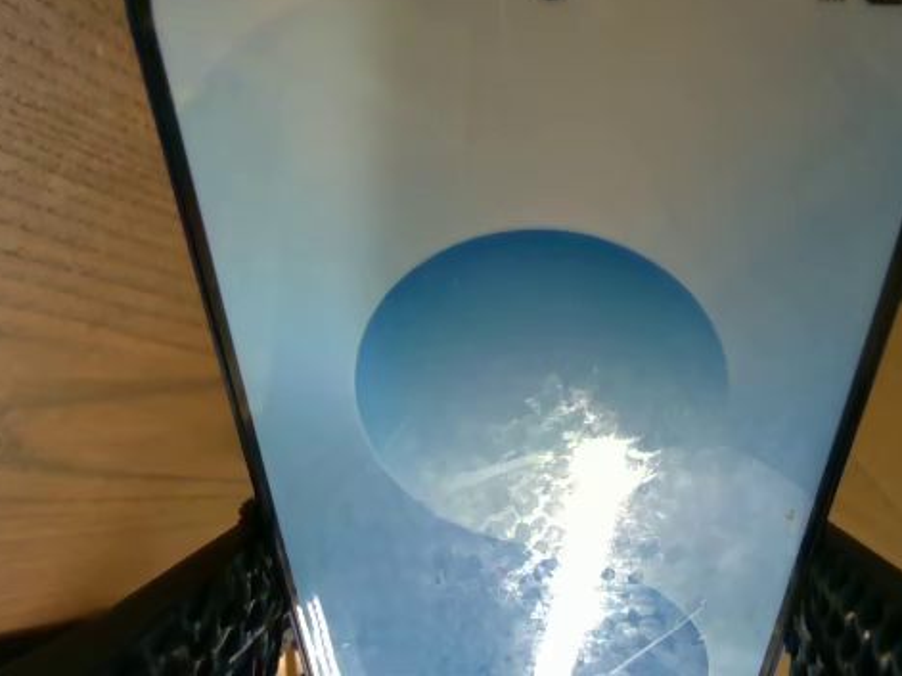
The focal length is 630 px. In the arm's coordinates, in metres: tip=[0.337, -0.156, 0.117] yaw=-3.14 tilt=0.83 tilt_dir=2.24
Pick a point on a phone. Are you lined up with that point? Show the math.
Phone: at (552, 198)
Spot straight below the gripper: (536, 552)
Offset right in the picture ≈ 0.017 m
Offset up in the picture ≈ 0.047 m
Picture right, in the arm's axes = (cos(yaw), sin(yaw)) = (cos(-3.14), sin(-3.14)) = (-1.000, -0.002)
Picture up, in the arm's axes = (-sin(yaw), cos(yaw)) = (0.002, -1.000)
Move = offset right × picture right + offset up × picture up = 0.017 × (-1.000, -0.002) + 0.047 × (0.002, -1.000) = (-0.017, -0.047) m
New position = tip + move = (0.337, -0.156) + (-0.017, -0.047) = (0.320, -0.203) m
Distance to move = √((-0.017)² + (-0.047)²) = 0.050 m
Lined up (within 0.02 m)? 0.050 ≥ 0.02, so no
